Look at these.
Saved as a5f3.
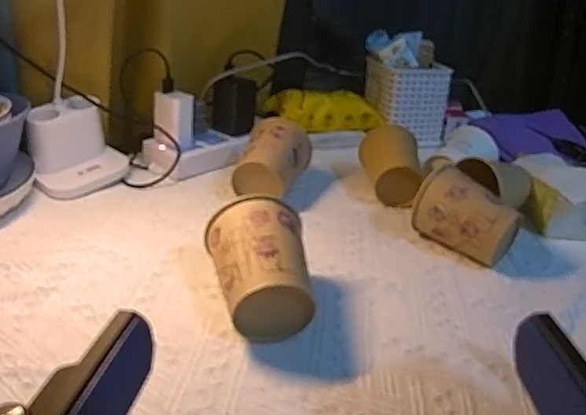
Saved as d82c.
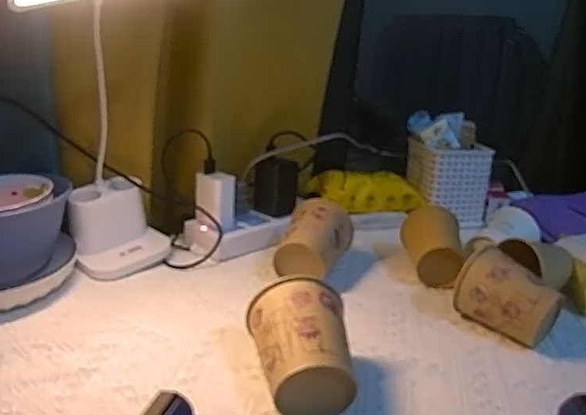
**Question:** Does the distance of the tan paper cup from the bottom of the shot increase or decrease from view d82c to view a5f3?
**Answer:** Increase

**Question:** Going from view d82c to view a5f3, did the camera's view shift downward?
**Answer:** Yes

